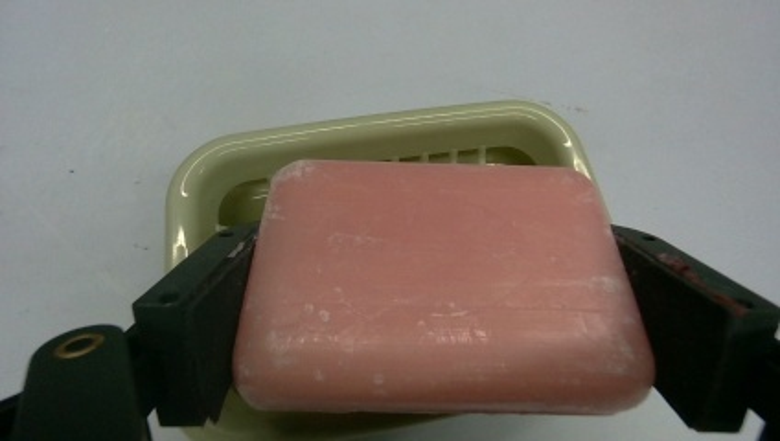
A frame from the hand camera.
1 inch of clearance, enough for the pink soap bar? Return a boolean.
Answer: false
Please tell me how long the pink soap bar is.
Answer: Maybe 2.8 inches.
